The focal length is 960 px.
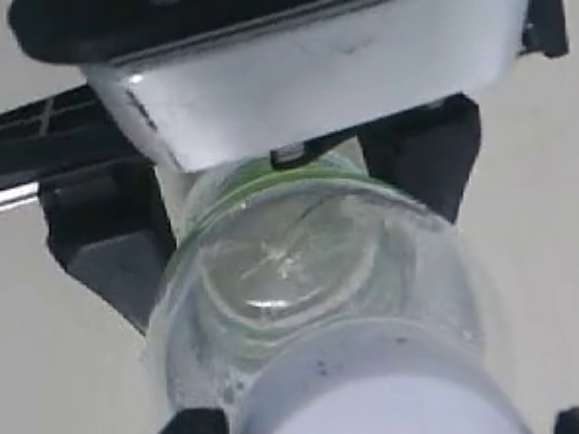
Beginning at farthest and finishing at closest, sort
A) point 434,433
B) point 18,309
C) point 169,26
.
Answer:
1. point 18,309
2. point 169,26
3. point 434,433

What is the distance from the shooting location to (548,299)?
0.356 m

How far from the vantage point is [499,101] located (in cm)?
35.6

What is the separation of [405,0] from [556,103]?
0.728 ft

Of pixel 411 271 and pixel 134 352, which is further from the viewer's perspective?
pixel 134 352

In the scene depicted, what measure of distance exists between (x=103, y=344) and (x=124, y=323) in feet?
0.033

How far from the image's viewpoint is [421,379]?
118 mm

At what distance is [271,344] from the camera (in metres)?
0.156

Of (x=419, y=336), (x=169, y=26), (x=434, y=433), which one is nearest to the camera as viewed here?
(x=434, y=433)

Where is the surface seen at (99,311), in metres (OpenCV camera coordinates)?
(-0.065, 0.033, 0.344)

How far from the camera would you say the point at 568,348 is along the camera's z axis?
1.169 feet

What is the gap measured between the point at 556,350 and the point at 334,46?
0.772 ft

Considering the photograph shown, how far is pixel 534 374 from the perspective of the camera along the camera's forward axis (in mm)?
355

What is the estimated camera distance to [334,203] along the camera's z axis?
17.3 centimetres

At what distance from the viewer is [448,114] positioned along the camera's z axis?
0.775 ft

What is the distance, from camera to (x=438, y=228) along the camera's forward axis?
17.8cm

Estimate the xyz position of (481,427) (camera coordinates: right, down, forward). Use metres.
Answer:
(0.024, 0.026, 0.117)

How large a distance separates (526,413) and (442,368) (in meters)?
0.252

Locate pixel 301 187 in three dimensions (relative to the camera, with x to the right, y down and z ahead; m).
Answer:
(0.002, -0.006, 0.184)

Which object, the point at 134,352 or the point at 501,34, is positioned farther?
the point at 134,352

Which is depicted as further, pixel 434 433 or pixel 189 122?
pixel 189 122

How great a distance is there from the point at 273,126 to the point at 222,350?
3.9 centimetres
